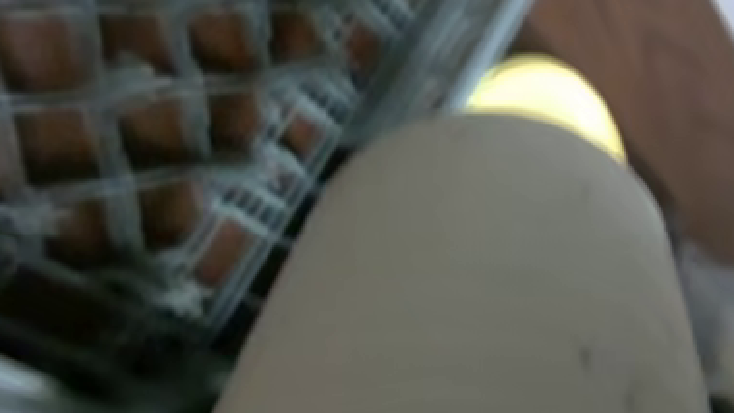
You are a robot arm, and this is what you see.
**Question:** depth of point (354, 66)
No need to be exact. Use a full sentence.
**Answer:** The camera is separated from point (354, 66) by 0.35 m.

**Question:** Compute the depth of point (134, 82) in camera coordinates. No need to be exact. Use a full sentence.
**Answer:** The range from the camera to point (134, 82) is 0.30 m.

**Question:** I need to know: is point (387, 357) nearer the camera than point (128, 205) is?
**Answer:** yes

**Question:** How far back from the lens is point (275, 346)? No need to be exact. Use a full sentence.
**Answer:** Point (275, 346) has a depth from the camera of 0.08 m.

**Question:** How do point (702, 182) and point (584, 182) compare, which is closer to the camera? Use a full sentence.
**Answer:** Weighing point (702, 182) against point (584, 182) for camera distance, the nearer is point (584, 182).

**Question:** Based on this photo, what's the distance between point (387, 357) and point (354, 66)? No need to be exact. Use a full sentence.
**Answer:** As the crow flies, point (387, 357) to point (354, 66) is 0.30 m.

